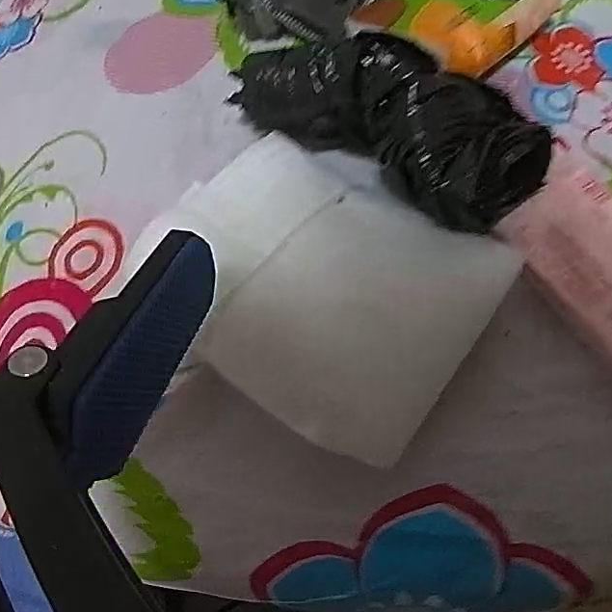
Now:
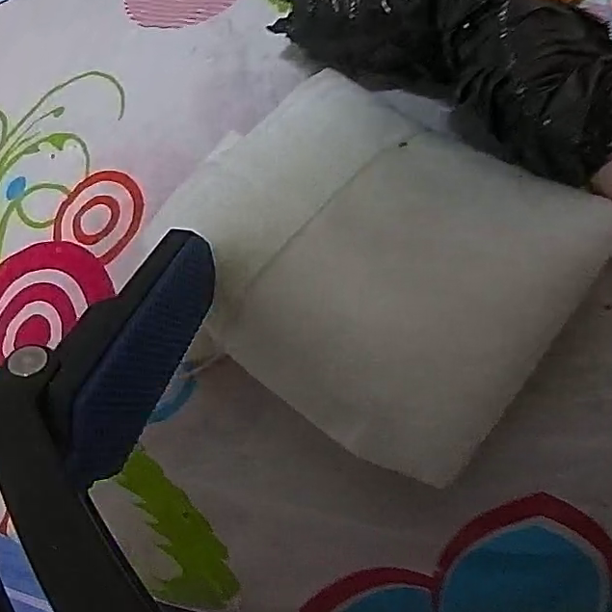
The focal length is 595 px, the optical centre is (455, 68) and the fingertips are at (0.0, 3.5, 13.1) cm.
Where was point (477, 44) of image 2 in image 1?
[391, 119]
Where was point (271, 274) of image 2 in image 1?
[238, 298]
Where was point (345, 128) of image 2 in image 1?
[293, 182]
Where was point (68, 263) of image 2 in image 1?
[62, 296]
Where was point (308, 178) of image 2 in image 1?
[264, 222]
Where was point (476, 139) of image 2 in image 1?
[399, 194]
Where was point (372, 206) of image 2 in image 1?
[317, 246]
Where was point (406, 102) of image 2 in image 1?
[341, 162]
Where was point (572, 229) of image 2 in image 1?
[476, 269]
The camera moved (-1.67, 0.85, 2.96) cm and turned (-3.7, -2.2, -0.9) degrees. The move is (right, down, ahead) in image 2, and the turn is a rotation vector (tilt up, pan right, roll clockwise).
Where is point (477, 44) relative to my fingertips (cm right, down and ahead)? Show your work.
Match in image 1: (391, 119)
Lens distortion: small
With the camera's turn undone = (391, 119) rotated by (3.7, 2.2, 0.9) degrees = (414, 80)
Shift in x = 414 - 477 = -63 px
Pixels from centre = 414 - 455 = -41 px
Depth = (focal length * move right - pixels from centre * move ahead) / shift = (595 * (-1.67) - (-41) * 2.96) / (-63) = (-993.65 - (-121.36)) / (-63) = -872.29 / (-63) = 13.8 cm
Right of the camera = (x - centre x) * depth / focal length = (477 - 455) * 13.8 / 595 = 0.5 cm
Down from the camera = (y - centre y) * depth / focal length = (44 - 68) * 13.8 / 595 = -0.6 cm
From the fingertips = (right, down, depth) - fingertips = (0.5, -0.6, 13.8) - (0.0, 3.5, 13.1) = (0.5, -4.1, 0.7) cm
Would the fingertips close on that exact spot? no
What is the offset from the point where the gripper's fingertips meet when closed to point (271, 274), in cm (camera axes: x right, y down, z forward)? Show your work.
Match in image 1: (238, 298)
Lens distortion: too large to triangulate
Depth ≈ 11.2 cm
Right of the camera ≈ -3.8 cm
Down from the camera ≈ 4.2 cm
From the fingertips = (right, down, depth) - fingertips = (-3.8, 4.2, 11.2) - (0.0, 3.5, 13.1) = (-3.8, 0.7, -1.9) cm
Would the fingertips close on that exact spot? maybe
